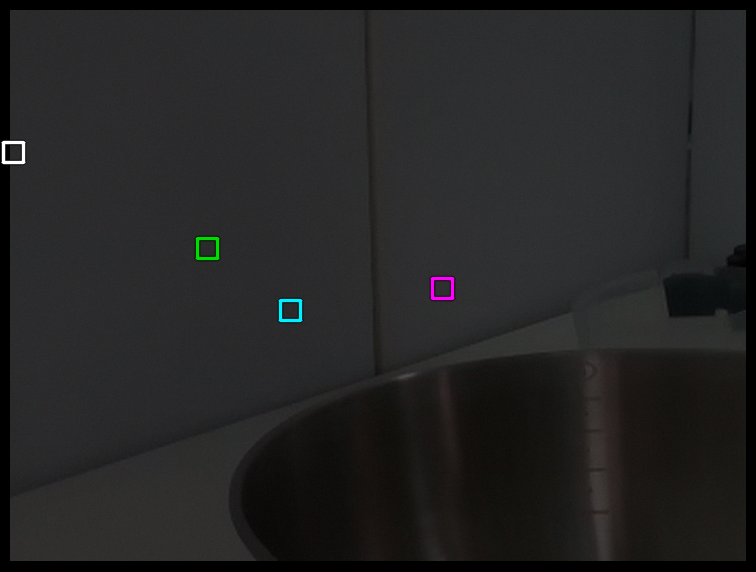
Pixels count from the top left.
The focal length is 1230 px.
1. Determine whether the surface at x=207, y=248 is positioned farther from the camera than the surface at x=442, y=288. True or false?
False.
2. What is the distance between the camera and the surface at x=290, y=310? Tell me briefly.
Roughly 65.6 cm.
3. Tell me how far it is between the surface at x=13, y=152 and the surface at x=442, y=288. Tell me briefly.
30.8 cm or so.
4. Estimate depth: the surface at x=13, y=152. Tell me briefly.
I'd say 52.1 cm.
